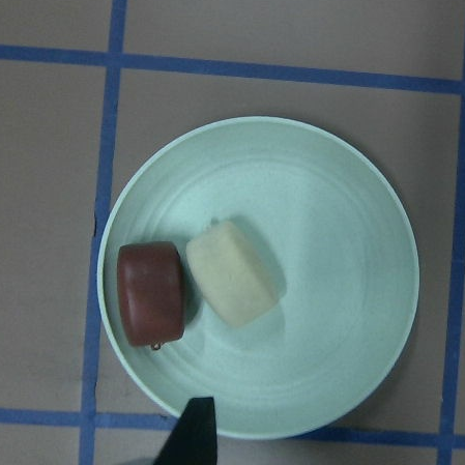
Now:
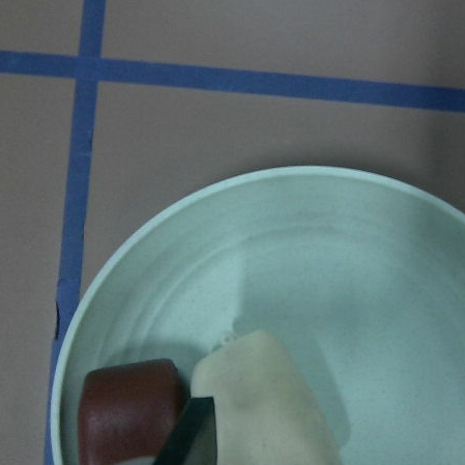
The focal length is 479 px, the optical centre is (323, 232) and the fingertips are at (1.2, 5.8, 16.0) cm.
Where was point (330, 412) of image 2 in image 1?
[273, 274]
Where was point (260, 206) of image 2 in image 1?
[226, 144]
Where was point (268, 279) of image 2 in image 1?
[233, 192]
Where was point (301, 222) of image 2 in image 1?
[253, 155]
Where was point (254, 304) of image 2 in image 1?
[224, 208]
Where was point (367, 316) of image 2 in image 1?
[295, 214]
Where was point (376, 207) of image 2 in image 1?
[298, 143]
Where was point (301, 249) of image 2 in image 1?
[253, 172]
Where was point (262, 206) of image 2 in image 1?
[227, 144]
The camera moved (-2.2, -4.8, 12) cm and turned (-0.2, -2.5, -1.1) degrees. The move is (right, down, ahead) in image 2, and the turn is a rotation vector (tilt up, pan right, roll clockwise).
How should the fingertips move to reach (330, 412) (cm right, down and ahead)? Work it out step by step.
Same point in image 1: (273, 274)
Lens distortion: small
Corrected for the turn = (273, 274) rotated by (0.2, 2.5, 1.1) degrees = (293, 271)
Disparity in y = 271 - 412 = -141 px
Pixels from centre = 271 - 232 = 39 px
Depth = (focal length × move down - pixels from centre × move ahead) / disparity = (479 × (-4.8) - 39 × 12) / (-141) = (-2299.2 - 468) / (-141) = -2767.2 / (-141) = 19.6 cm
Right of the camera = (x - centre x) × depth / focal length = (330 - 323) × 19.6 / 479 = 0.3 cm
Down from the camera = (y - centre y) × depth / focal length = (412 - 232) × 19.6 / 479 = 7.4 cm
Offset = (right, down, depth) - fingertips = (0.3, 7.4, 19.6) - (1.2, 5.8, 16.0) = (-0.9, 1.6, 3.6) cm
Is that point where the fingertips would close? no
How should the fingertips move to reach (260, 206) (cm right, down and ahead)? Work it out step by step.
Same point in image 1: (226, 144)
Lens distortion: small
Corrected for the turn = (226, 144) rotated by (0.2, 2.5, 1.1) degrees = (249, 141)
Disparity in y = 141 - 206 = -65 px
Pixels from centre = 141 - 232 = -91 px
Depth = (focal length × move down - pixels from centre × move ahead) / disparity = (479 × (-4.8) - (-91) × 12) / (-65) = (-2299.2 - (-1092)) / (-65) = -1207.2 / (-65) = 18.6 cm
Right of the camera = (x - centre x) × depth / focal length = (260 - 323) × 18.6 / 479 = -2.4 cm
Down from the camera = (y - centre y) × depth / focal length = (206 - 232) × 18.6 / 479 = -1.0 cm
Offset = (right, down, depth) - fingertips = (-2.4, -1.0, 18.6) - (1.2, 5.8, 16.0) = (-3.6, -6.8, 2.6) cm
Is that point where the fingertips would close? no
